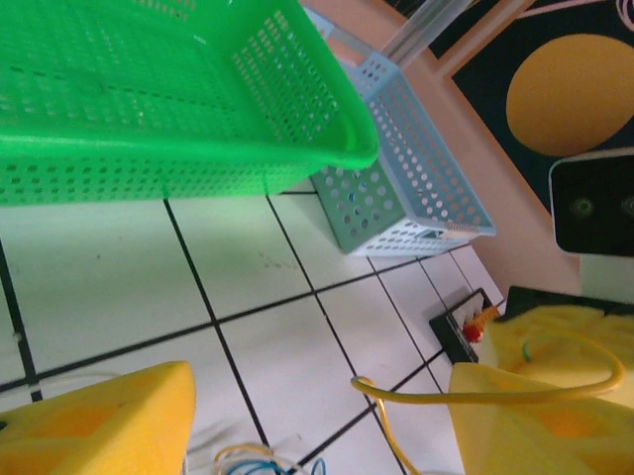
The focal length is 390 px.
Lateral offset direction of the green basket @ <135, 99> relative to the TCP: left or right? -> left
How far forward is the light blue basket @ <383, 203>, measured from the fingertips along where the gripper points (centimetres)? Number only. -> 25.4
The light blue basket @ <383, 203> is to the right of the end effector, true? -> Yes
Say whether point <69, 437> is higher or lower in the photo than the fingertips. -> Lower
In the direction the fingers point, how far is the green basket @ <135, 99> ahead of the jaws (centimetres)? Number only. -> 24.9
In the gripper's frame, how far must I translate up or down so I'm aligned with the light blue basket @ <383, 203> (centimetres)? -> down: 5.2
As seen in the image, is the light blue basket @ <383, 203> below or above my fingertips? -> Above
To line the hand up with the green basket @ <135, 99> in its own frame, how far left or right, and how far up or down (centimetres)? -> left: 14.2; up: 3.6
